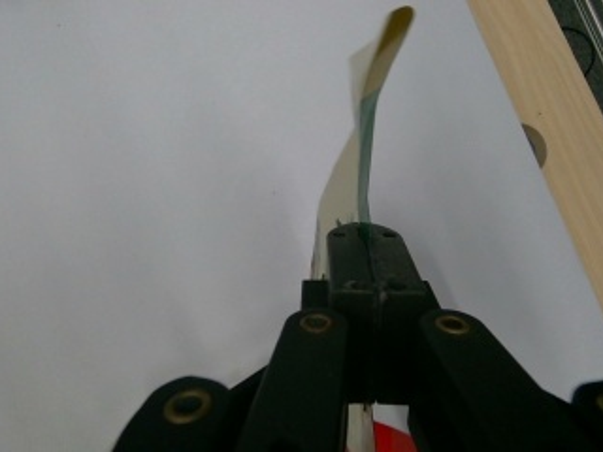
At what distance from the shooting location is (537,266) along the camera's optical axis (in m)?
0.330

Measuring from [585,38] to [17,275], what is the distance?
133.4cm

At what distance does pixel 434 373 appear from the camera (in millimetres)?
64

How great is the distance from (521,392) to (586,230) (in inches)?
14.77

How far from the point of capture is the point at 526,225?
333mm

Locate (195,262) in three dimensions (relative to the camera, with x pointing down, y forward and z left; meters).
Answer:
(0.030, 0.334, 0.085)

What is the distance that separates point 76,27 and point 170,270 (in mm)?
220

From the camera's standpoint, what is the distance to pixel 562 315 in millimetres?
327

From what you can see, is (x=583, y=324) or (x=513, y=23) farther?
(x=513, y=23)

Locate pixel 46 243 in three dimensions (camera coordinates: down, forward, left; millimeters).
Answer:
(14, 339, 206)

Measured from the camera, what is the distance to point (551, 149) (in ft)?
1.176

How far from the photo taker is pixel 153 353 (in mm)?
329

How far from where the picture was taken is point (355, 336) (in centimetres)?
8.1

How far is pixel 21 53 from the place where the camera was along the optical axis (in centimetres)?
35.1

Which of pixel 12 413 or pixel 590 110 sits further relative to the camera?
pixel 590 110

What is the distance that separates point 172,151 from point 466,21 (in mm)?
273

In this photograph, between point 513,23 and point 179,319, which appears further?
point 513,23

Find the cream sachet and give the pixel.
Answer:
(364,142)
